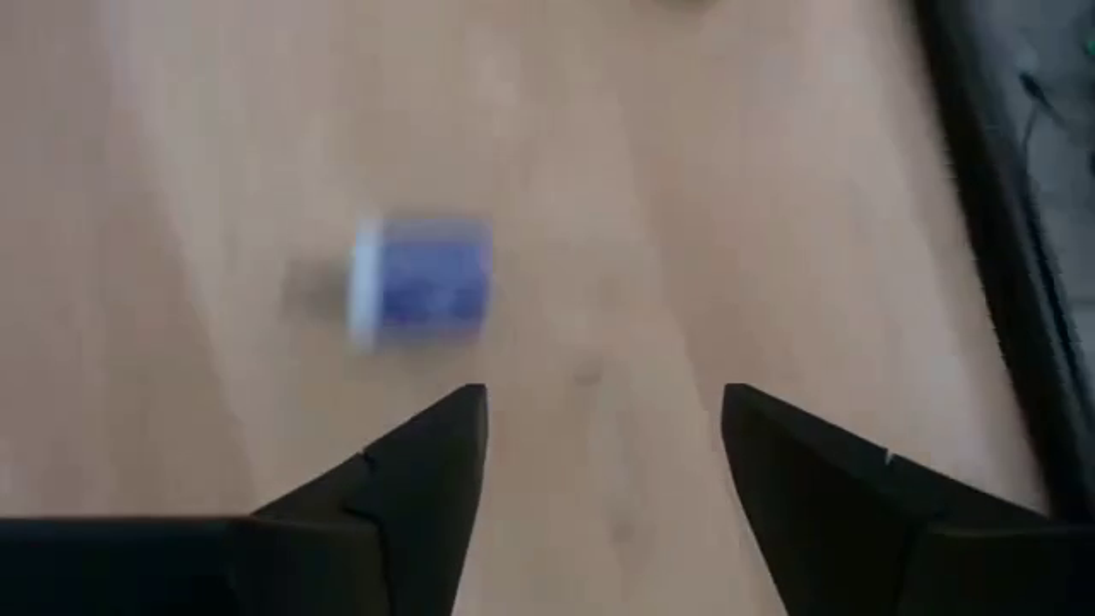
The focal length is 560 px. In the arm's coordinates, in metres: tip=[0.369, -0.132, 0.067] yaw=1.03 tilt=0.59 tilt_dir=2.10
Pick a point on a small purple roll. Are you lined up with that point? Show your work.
Small purple roll: pixel (421, 278)
Where the gripper would land: (516, 401)
Gap right in the picture ≈ -0.033 m
Gap up in the picture ≈ 0.029 m
Picture right, in the arm's axes = (cos(yaw), sin(yaw)) = (cos(1.03), sin(1.03)) = (0.515, 0.857)
Picture up, in the arm's axes = (-sin(yaw), cos(yaw)) = (-0.857, 0.515)
Move = gap right × picture right + gap up × picture up = -0.033 × (0.515, 0.857) + 0.029 × (-0.857, 0.515) = (-0.042, -0.013) m
Target = tip + move = (0.369, -0.132) + (-0.042, -0.013) = (0.327, -0.145) m
Length of the move = √((-0.042)² + (-0.013)²) = 0.044 m
Lined up (within 0.02 m)? 0.044 ≥ 0.02, so no
